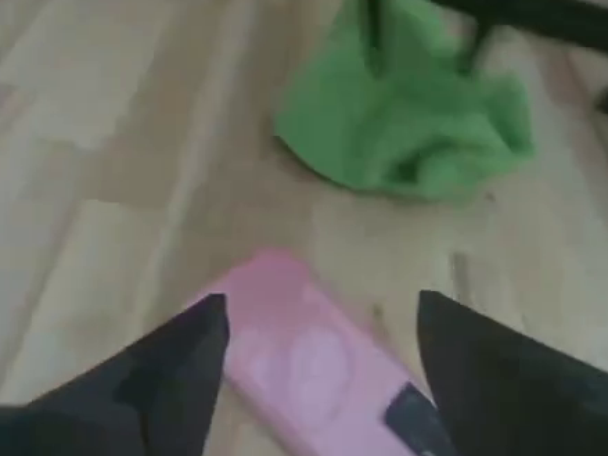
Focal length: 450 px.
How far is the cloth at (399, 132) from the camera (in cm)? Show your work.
True size ≈ 10.0 cm
Opposite edges: (359, 191), (458, 50)
Size in pixels = √((458 - 359)² + (191 - 50)²) = 172 px
Distance from the camera = focal length · true size / size in pixels = 450 · 10.0 / 172 = 26.2 cm
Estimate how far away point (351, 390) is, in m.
0.22
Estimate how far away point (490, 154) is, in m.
0.28
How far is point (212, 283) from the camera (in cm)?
23.9
